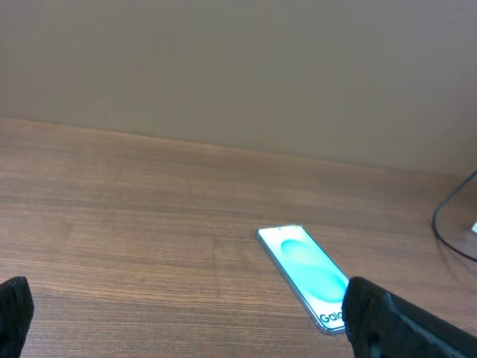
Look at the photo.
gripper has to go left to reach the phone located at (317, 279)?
no
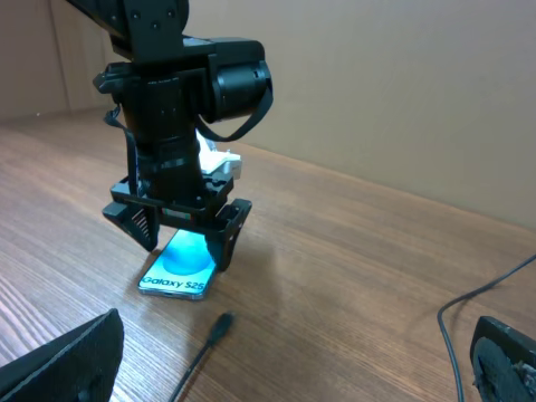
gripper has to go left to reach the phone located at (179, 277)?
yes
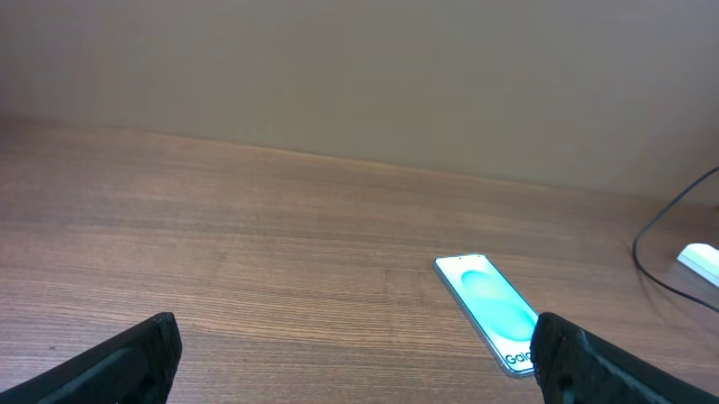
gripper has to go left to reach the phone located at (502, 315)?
no
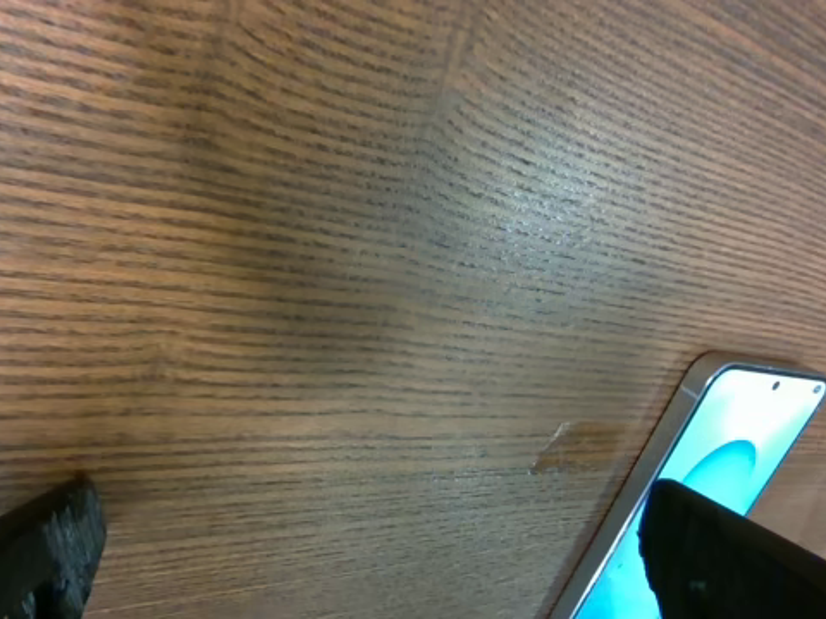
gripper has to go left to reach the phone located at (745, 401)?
no
